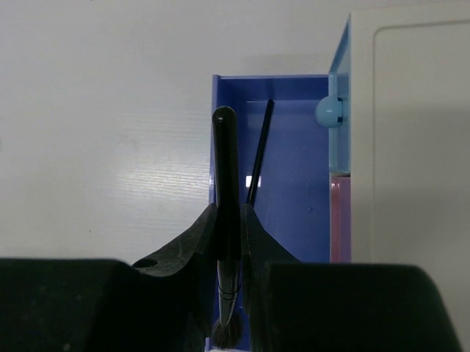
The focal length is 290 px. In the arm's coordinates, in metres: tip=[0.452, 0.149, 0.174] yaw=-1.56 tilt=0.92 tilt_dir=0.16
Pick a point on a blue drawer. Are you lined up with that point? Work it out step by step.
Blue drawer: pixel (294, 191)
Where the gripper would land if lowered straight down: (264, 198)
Offset right in the image: about 0.030 m
Offset up in the image: about 0.008 m
Image right, in the arm's axes = (cos(yaw), sin(yaw)) = (cos(-1.56), sin(-1.56)) = (0.011, -1.000)
Image up, in the arm's axes = (-sin(yaw), cos(yaw)) = (1.000, 0.011)
Move = offset right * image right + offset up * image up = 0.030 * (0.011, -1.000) + 0.008 * (1.000, 0.011) = (0.008, -0.030) m
Target = tip + move = (0.452, 0.149) + (0.008, -0.030) = (0.460, 0.119) m
Distance to move = sqrt(0.008^2 + (-0.030)^2) = 0.031 m
Lined up (within 0.02 m)? 0.031 >= 0.02, so no
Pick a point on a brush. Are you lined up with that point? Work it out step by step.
Brush: pixel (225, 169)
Where the gripper would land if lowered straight down: (264, 198)
Offset right in the image: about 0.008 m (as if seen from straight overhead; perspective puts the point's pixel left of the landing spot)
Offset up in the image: about 0.020 m
Image right, in the arm's axes = (cos(yaw), sin(yaw)) = (cos(-1.56), sin(-1.56)) = (0.011, -1.000)
Image up, in the arm's axes = (-sin(yaw), cos(yaw)) = (1.000, 0.011)
Move = offset right * image right + offset up * image up = 0.008 * (0.011, -1.000) + 0.020 * (1.000, 0.011) = (0.020, -0.008) m
Target = tip + move = (0.452, 0.149) + (0.020, -0.008) = (0.472, 0.141) m
Distance to move = sqrt(0.020^2 + (-0.008)^2) = 0.022 m
Lined up (within 0.02 m)? 0.022 >= 0.02, so no
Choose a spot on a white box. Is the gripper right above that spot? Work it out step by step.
White box: pixel (410, 111)
Where the gripper would land if lowered straight down: (264, 198)
Offset right in the image: about 0.087 m
Offset up in the image: about 0.049 m
Image right, in the arm's axes = (cos(yaw), sin(yaw)) = (cos(-1.56), sin(-1.56)) = (0.011, -1.000)
Image up, in the arm's axes = (-sin(yaw), cos(yaw)) = (1.000, 0.011)
Move = offset right * image right + offset up * image up = 0.087 * (0.011, -1.000) + 0.049 * (1.000, 0.011) = (0.050, -0.086) m
Target = tip + move = (0.452, 0.149) + (0.050, -0.086) = (0.502, 0.063) m
Distance to move = sqrt(0.050^2 + (-0.086)^2) = 0.099 m
Lined up (within 0.02 m)? 0.099 >= 0.02, so no
